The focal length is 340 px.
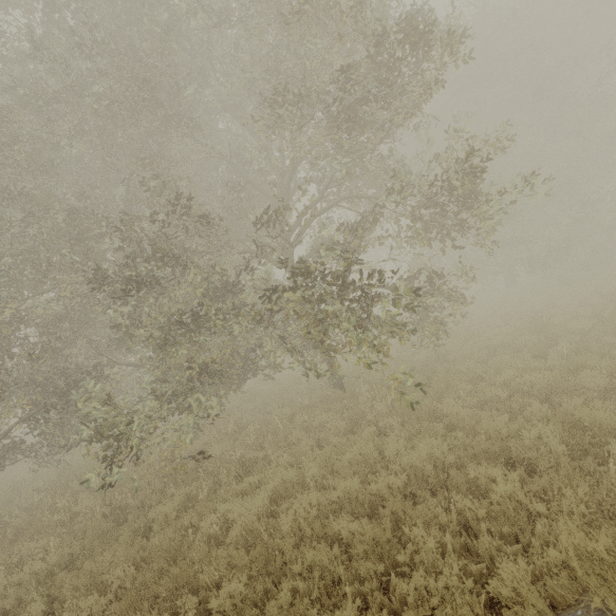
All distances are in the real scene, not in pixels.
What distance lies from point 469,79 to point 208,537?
21.5 m

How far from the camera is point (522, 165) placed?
1781cm

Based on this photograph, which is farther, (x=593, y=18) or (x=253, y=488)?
(x=593, y=18)

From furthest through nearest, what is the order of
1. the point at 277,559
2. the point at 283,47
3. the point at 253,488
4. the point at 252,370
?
the point at 252,370, the point at 283,47, the point at 253,488, the point at 277,559

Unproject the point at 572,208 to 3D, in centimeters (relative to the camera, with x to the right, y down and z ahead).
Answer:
(1316, -498, 1727)

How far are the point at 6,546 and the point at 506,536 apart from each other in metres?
10.4

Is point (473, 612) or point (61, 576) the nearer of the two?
point (473, 612)

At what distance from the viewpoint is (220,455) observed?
379 inches

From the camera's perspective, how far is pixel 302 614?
3.85 meters

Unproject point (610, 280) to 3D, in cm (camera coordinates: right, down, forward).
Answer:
(1333, -124, 1541)

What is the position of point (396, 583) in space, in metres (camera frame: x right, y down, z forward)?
(1.02, 3.20, 4.02)

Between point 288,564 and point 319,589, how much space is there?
581 mm

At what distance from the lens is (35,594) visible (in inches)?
225

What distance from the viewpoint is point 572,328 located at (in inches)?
404

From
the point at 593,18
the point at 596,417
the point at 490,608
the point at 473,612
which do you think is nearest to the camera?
the point at 473,612

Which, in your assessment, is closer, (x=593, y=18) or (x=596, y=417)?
(x=596, y=417)

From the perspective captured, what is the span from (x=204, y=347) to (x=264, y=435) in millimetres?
3622

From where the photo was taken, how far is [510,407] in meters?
7.28

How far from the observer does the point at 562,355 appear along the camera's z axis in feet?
30.1

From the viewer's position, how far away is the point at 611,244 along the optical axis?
18142 millimetres

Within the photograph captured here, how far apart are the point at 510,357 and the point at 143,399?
1053 cm

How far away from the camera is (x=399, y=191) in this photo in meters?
7.32

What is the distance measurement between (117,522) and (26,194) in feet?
26.9
